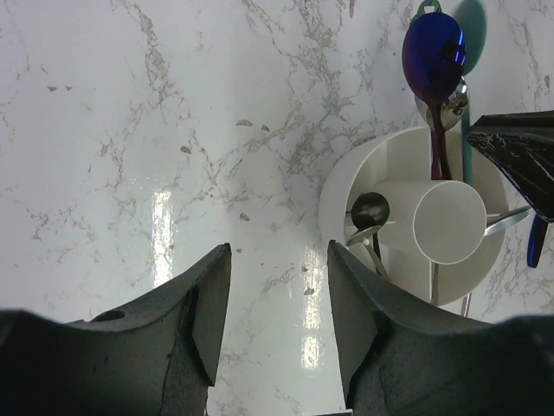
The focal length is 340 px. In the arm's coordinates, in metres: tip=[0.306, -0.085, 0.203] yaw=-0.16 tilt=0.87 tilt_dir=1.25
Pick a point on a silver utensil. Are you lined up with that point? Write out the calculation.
Silver utensil: pixel (362, 236)
Where the gripper would land if lowered vertically: (244, 223)
Gap right in the picture: about 0.081 m
Gap up in the picture: about -0.004 m
Picture right, in the arm's axes = (cos(yaw), sin(yaw)) = (cos(-0.16), sin(-0.16)) = (0.987, -0.159)
Picture up, in the arm's axes = (-sin(yaw), cos(yaw)) = (0.159, 0.987)
Move = gap right * picture right + gap up * picture up = 0.081 * (0.987, -0.159) + (-0.004) * (0.159, 0.987) = (0.079, -0.017) m
New position = tip + move = (0.306, -0.085) + (0.079, -0.017) = (0.385, -0.102) m
Distance to move = sqrt(0.079^2 + (-0.017)^2) = 0.081 m
Lined up (within 0.02 m)? 0.081 >= 0.02, so no
